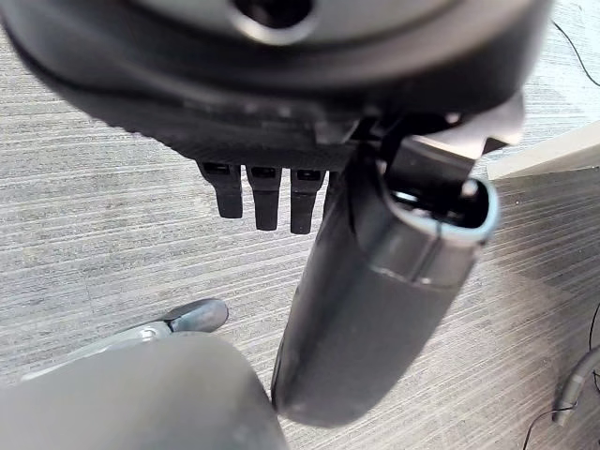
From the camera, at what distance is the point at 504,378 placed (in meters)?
0.819

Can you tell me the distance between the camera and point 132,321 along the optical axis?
0.516 metres

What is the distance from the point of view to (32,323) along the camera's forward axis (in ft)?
1.520

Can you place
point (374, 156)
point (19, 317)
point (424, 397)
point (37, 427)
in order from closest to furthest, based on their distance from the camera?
1. point (374, 156)
2. point (37, 427)
3. point (19, 317)
4. point (424, 397)

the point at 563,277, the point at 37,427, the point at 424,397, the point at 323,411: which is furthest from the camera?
the point at 563,277

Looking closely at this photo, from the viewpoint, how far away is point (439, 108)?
1.83 inches

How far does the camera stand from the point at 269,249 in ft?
2.061

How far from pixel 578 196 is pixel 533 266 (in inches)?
14.91

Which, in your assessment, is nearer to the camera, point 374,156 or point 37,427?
point 374,156

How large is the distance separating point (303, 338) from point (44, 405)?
0.490 ft

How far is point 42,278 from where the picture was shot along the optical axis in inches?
18.68

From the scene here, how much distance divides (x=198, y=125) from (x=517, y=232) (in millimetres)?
1080

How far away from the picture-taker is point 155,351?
170 millimetres

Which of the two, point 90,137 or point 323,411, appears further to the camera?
point 90,137

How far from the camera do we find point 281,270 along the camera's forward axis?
0.633m

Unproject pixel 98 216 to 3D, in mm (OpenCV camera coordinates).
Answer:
(-388, -36, 516)

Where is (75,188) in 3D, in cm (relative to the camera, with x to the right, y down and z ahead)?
(-42.3, -8.3, 50.6)

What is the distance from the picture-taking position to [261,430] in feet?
0.440

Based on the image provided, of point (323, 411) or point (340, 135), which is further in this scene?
point (323, 411)

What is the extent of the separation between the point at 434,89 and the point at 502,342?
1.011 metres

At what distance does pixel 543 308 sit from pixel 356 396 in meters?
1.114

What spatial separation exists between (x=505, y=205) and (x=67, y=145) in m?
1.126

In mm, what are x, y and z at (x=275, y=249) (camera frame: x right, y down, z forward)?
(-84, 32, 633)
